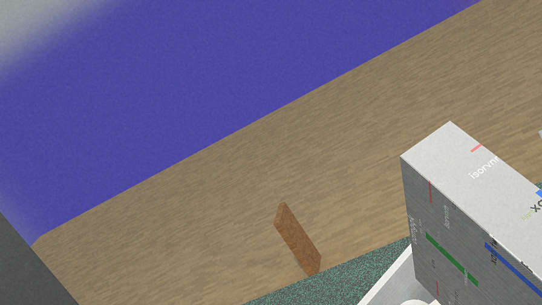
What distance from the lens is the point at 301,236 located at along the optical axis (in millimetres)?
2580

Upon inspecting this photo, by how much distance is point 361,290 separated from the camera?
974 mm

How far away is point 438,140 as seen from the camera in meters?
0.489

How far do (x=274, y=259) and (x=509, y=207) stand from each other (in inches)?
98.94

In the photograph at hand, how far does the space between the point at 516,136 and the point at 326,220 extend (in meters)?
0.932

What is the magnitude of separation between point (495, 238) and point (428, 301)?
0.373 m

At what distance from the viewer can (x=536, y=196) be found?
43.8 cm

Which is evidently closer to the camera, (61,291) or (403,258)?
(61,291)

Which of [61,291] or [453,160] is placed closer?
[453,160]

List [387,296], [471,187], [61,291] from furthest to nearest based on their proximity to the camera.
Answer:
[387,296] > [61,291] > [471,187]

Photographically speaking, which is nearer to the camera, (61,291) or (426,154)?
(426,154)

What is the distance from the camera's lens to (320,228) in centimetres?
291.6

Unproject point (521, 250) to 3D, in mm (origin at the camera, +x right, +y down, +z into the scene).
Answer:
(169, 66, 416)

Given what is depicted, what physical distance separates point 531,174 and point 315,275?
1.530 m

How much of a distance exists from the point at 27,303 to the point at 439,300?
39.5 centimetres

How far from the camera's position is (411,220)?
1.822 ft

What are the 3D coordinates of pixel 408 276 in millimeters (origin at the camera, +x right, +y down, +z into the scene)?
(169, 152, 758)

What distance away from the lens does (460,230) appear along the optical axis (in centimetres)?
47.1

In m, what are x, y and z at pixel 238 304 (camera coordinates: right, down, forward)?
(-0.147, 0.674, 2.740)

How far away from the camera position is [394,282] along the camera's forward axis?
746 mm

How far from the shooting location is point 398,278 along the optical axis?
0.750 m

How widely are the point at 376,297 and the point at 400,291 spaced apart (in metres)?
0.037

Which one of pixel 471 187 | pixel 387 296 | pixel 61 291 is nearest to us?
pixel 471 187
